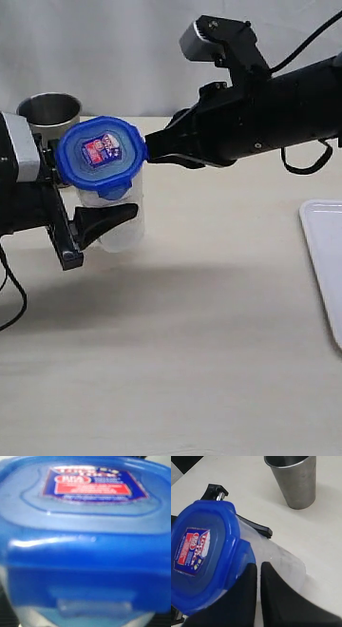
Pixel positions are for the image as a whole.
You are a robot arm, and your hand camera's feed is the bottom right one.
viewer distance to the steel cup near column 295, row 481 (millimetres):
292
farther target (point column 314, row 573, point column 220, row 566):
point column 314, row 573
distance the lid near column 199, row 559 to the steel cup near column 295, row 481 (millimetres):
226
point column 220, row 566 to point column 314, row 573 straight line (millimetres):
221
